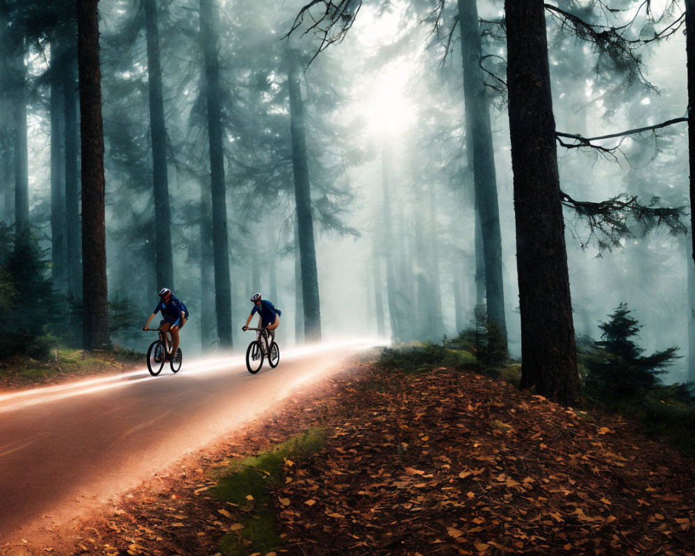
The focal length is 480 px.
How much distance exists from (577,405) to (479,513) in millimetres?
3551

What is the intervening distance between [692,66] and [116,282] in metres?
32.9

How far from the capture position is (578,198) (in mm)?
35781

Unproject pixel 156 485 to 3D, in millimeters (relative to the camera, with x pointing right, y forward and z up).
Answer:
(-1947, 4879, -2118)

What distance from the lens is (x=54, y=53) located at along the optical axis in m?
21.8

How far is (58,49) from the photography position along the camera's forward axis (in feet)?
71.6

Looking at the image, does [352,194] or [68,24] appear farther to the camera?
[352,194]

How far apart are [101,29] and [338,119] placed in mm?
13675

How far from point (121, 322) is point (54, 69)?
1334cm

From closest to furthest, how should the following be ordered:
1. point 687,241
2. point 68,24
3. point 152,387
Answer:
point 152,387 < point 68,24 < point 687,241

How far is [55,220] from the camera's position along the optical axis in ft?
76.7

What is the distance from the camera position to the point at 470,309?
39.6 meters

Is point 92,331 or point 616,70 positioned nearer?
point 616,70

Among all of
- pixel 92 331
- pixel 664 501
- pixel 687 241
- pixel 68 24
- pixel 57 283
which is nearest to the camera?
pixel 664 501

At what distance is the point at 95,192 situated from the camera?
12.6 meters

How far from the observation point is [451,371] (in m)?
8.89

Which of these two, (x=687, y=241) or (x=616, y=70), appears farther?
(x=687, y=241)

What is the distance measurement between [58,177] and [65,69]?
578cm

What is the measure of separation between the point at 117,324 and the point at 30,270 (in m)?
3.17

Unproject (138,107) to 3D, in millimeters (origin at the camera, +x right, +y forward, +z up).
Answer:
(-12371, 28312, 10107)

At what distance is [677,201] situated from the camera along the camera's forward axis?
28469 mm

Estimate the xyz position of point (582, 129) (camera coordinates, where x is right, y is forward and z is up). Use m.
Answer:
(13.56, 27.64, 8.58)

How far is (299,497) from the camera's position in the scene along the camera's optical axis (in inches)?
187
